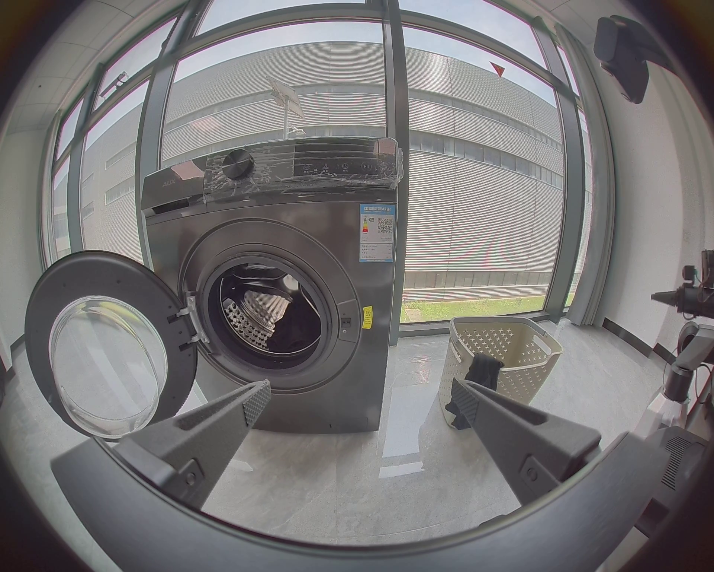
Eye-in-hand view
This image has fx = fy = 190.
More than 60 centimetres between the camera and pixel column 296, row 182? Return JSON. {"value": false}
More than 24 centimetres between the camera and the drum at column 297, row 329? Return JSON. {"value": true}
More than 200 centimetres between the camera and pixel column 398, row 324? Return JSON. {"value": false}
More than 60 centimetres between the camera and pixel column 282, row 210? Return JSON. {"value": false}
